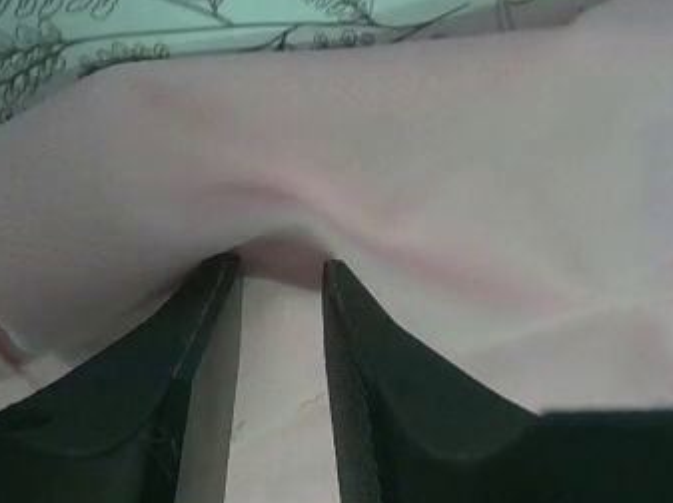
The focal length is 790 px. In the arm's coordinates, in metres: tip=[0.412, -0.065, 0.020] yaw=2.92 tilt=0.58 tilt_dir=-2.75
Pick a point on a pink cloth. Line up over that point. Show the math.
Pink cloth: pixel (664, 200)
Going straight down, the gripper lands at: (267, 264)
Offset right in the image ≈ 0.111 m
Offset up in the image ≈ -0.016 m, ignoring height (the point only appears above the landing spot because of the viewpoint)
Image right, in the arm's axes = (cos(yaw), sin(yaw)) = (cos(2.92), sin(2.92)) = (-0.976, 0.220)
Image up, in the arm's axes = (-sin(yaw), cos(yaw)) = (-0.220, -0.976)
Move = offset right × image right + offset up × image up = 0.111 × (-0.976, 0.220) + (-0.016) × (-0.220, -0.976) = (-0.105, 0.040) m
Target = tip + move = (0.412, -0.065) + (-0.105, 0.040) = (0.307, -0.025) m
Distance to move = √((-0.105)² + 0.040²) = 0.112 m
Lined up already (within 0.02 m)? 0.112 ≥ 0.02, so no
